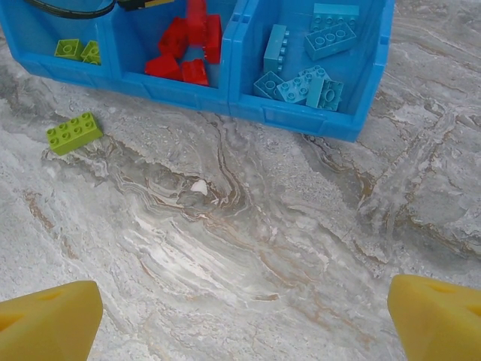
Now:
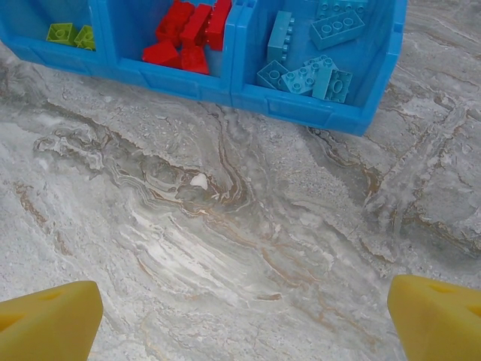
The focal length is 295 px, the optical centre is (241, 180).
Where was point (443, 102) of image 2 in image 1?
[433, 109]
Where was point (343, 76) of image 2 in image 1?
[335, 85]
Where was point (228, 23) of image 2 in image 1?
[224, 38]
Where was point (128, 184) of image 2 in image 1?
[131, 191]
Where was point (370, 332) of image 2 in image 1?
[365, 330]
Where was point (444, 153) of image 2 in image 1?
[434, 157]
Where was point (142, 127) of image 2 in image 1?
[145, 136]
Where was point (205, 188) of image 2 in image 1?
[205, 193]
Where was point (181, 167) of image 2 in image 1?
[182, 174]
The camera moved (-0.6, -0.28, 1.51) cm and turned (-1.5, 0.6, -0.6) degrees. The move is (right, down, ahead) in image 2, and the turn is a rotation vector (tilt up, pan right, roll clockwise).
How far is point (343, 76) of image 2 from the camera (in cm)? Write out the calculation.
Same point in image 1: (335, 85)
Lens distortion: small
Without the rotation = (335, 85) rotated by (1.5, -0.6, 0.6) degrees = (333, 78)
Shift in x = 333 - 343 = -10 px
Pixels from centre = 333 - 241 = 92 px
Depth = (focal length * move right - pixels from centre * move ahead) / shift = (295 * (-0.6) - 92 * 1.51) / (-10) = (-177 - 138.92) / (-10) = -315.92 / (-10) = 31.6 cm
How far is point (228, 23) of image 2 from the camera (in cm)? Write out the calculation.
Same point in image 1: (224, 38)
Lens distortion: small
Without the rotation = (224, 38) rotated by (1.5, -0.6, 0.6) degrees = (222, 28)
Shift in x = 222 - 228 = -6 px, too small to triangulate
Estimated depth: about 28.2 cm
